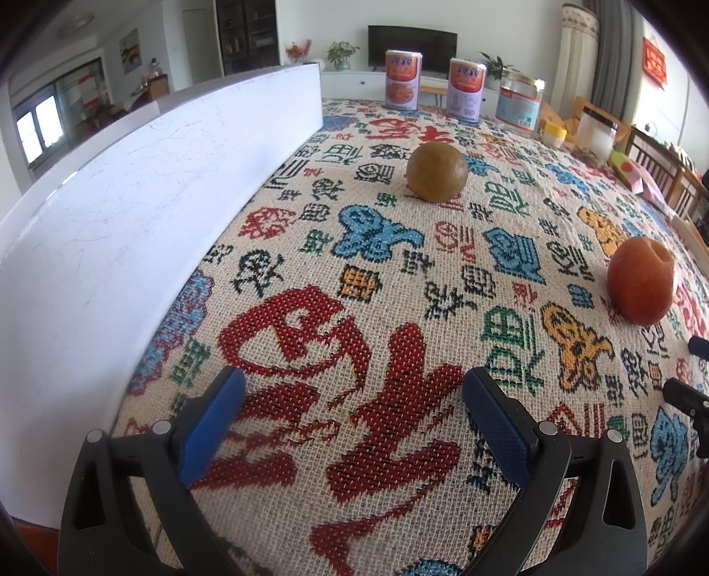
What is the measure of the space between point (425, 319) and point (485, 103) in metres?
2.87

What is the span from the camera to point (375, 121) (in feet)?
1.14

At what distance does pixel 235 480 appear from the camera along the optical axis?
8.4cm

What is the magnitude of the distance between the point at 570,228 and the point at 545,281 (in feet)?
0.31

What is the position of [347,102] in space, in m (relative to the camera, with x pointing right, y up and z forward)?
(-0.008, 0.387, 0.458)

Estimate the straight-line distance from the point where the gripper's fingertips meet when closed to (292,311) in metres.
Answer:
0.04

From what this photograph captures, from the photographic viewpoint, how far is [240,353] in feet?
0.40

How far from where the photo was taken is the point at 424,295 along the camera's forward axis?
14.3 centimetres

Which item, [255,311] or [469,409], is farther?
[255,311]

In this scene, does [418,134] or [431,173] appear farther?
[418,134]

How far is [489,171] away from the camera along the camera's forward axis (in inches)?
9.81

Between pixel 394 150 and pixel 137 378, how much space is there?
30.7 cm

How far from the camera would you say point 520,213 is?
197 millimetres

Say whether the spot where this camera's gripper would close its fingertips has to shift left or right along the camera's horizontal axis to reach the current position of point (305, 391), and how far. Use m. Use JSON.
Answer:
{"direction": "left", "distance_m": 0.019}

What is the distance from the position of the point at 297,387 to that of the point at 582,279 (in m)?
0.20

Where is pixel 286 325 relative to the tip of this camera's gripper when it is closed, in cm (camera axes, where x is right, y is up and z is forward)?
(-3.2, 1.9, 0.1)

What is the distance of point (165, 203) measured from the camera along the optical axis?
11.9 centimetres

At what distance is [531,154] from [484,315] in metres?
0.35

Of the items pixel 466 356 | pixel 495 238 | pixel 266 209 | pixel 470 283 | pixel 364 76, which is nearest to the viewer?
pixel 466 356

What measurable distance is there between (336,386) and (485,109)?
2.93 meters

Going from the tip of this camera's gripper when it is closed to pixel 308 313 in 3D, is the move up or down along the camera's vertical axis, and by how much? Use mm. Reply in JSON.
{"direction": "up", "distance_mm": 25}

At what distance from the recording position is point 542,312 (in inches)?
5.24

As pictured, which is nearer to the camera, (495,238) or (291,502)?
(291,502)

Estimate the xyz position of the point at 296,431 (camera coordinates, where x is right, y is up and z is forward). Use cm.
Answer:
(-2.2, -5.6, 9.9)

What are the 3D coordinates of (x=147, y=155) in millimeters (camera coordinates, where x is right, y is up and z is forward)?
(-101, 68, 95)

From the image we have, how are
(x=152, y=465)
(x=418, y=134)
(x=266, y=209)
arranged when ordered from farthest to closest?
(x=418, y=134) → (x=266, y=209) → (x=152, y=465)

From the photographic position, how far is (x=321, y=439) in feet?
0.32
